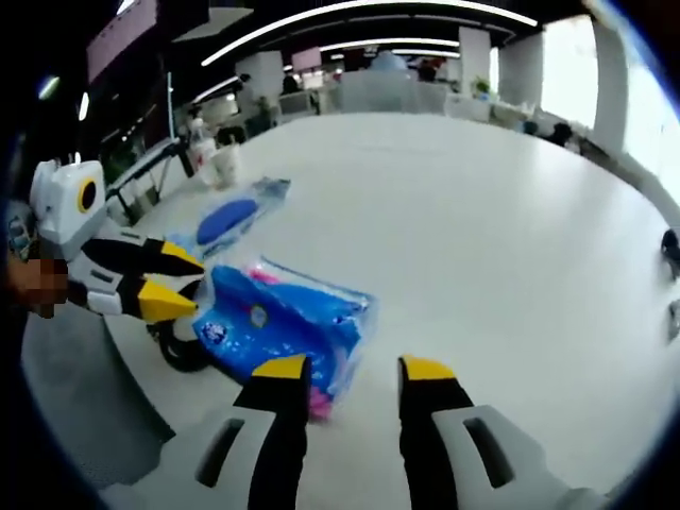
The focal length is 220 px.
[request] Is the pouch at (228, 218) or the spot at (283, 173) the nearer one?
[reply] the pouch at (228, 218)
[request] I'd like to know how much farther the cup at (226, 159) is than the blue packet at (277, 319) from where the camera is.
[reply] 0.229 m
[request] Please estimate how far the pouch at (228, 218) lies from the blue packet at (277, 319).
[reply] 0.224 m
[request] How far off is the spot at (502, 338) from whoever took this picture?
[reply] 0.146 m
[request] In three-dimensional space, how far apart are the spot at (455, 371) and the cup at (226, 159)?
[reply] 0.504 m
